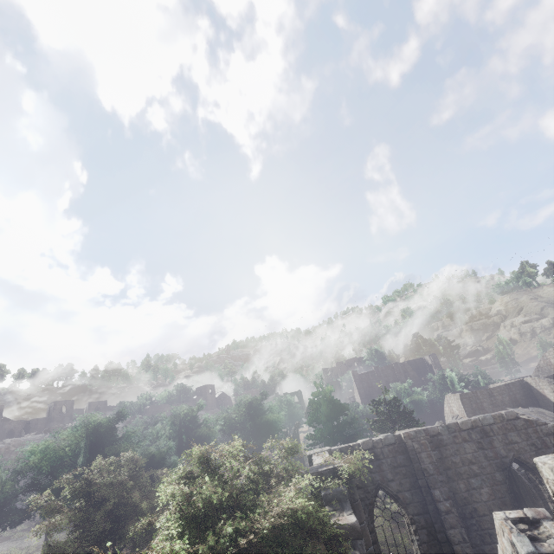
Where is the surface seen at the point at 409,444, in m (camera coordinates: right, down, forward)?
(6.66, 8.39, 13.88)

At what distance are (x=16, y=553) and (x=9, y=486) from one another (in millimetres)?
10958

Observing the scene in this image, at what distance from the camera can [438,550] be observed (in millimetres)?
12258

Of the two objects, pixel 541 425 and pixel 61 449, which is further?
pixel 61 449

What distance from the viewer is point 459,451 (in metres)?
13.8

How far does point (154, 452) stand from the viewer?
27.7 metres

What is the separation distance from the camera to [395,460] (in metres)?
13.9

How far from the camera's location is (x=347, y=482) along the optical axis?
9.61m

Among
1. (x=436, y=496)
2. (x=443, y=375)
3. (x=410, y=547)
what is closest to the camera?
(x=436, y=496)

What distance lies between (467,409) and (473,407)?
1104mm

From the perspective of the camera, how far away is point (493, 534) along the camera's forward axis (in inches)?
487

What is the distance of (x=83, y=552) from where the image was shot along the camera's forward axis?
55.5 ft

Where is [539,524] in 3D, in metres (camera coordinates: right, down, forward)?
(7.25, 6.82, 7.64)

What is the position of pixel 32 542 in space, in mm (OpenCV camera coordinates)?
(-31423, 34092, 35594)

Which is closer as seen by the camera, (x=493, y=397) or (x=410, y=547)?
(x=410, y=547)

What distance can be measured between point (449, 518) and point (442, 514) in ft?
0.93

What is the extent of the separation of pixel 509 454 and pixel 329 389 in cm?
1796

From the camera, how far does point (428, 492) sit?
1299 centimetres

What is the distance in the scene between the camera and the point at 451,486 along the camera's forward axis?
13.2 metres

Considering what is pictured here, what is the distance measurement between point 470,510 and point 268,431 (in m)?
34.6

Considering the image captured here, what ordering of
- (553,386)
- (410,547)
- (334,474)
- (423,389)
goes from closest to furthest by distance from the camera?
(334,474) < (410,547) < (553,386) < (423,389)

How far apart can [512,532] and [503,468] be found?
8060 millimetres

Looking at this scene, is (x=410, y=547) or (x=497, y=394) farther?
(x=497, y=394)
